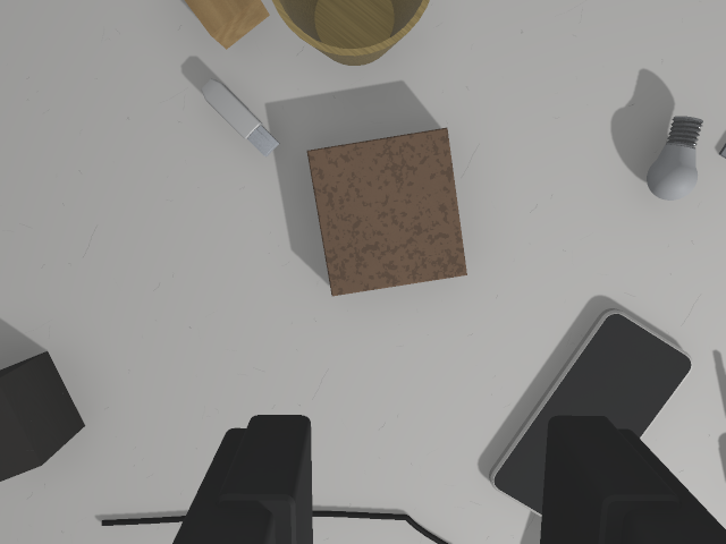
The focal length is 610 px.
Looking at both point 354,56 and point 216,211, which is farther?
point 216,211

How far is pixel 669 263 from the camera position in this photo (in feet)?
1.271

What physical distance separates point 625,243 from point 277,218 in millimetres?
220

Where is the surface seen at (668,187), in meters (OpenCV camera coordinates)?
(0.178, -0.049, 0.356)

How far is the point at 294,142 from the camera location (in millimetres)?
376

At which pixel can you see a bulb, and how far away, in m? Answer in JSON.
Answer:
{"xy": [676, 161], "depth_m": 0.354}

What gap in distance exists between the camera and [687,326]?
39.4cm

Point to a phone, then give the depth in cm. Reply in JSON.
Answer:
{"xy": [594, 383], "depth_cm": 39.2}

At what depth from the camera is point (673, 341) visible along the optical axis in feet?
1.298

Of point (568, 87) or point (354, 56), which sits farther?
point (568, 87)

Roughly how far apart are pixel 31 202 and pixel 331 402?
22.8cm

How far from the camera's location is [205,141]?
37.6 cm

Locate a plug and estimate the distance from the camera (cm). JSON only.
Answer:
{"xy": [238, 116], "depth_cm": 36.1}

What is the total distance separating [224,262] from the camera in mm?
388

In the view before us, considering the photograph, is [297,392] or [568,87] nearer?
[568,87]

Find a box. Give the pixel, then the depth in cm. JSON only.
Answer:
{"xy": [388, 212], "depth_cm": 36.1}

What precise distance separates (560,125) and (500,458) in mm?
217

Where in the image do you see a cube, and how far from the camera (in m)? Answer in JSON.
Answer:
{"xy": [33, 415], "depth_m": 0.361}

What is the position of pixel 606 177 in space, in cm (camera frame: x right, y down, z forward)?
(15.1, -5.9, 37.9)

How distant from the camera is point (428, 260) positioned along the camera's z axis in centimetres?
36.6

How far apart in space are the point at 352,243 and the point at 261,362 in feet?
0.337

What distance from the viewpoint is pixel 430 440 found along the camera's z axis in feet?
1.336
